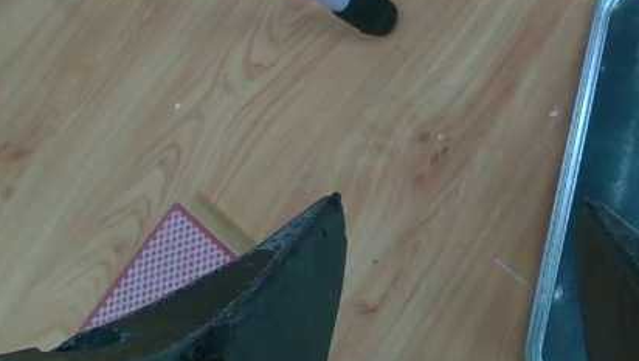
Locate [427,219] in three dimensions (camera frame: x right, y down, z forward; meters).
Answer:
(0.047, 0.017, 0.289)

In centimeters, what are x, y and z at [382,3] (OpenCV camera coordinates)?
(2.8, -7.9, 29.6)

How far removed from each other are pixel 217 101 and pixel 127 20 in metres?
0.073

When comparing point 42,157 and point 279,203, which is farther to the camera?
point 42,157

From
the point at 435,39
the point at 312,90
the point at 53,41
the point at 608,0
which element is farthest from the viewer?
the point at 53,41

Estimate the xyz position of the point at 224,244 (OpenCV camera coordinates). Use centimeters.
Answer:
(-3.9, 2.7, 30.5)

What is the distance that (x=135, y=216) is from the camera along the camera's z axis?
34.9 cm

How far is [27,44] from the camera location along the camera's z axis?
393 millimetres

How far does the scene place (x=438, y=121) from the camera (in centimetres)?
29.3

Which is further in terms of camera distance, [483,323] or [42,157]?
[42,157]

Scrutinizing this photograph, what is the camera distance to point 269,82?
331 millimetres

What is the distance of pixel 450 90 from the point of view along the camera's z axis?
293mm

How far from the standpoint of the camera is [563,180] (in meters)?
0.262

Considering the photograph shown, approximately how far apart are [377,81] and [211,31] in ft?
0.306

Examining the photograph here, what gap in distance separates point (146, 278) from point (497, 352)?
0.155 meters

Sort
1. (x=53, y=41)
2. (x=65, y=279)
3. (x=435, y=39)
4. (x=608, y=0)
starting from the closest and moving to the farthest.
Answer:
(x=608, y=0) < (x=435, y=39) < (x=65, y=279) < (x=53, y=41)

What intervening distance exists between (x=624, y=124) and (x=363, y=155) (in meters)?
0.115

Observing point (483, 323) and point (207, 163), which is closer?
point (483, 323)

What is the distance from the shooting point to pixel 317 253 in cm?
12.1

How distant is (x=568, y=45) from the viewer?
0.898 feet

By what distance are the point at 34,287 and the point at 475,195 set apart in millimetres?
223

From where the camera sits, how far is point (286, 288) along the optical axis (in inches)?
4.00

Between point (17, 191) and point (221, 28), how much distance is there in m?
0.134
